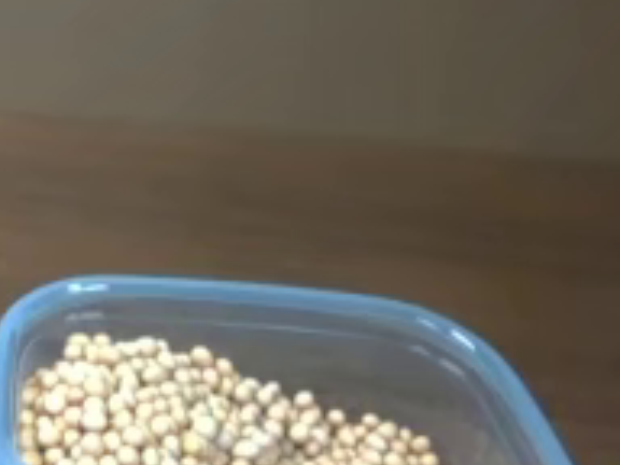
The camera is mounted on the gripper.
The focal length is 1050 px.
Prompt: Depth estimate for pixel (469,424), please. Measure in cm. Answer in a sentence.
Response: The range from the camera to pixel (469,424) is 35.1 cm.

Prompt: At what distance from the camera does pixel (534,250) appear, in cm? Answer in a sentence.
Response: Pixel (534,250) lies at roughly 59.3 cm from the camera.

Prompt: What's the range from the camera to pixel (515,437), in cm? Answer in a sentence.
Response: Pixel (515,437) lies at roughly 33.0 cm from the camera.

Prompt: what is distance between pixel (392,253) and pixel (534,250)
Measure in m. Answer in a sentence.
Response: The distance from pixel (392,253) to pixel (534,250) is 0.082 m.

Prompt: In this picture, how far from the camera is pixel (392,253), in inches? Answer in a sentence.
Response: Looking through the camera, pixel (392,253) is about 21.9 in away.

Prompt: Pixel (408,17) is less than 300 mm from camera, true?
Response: no

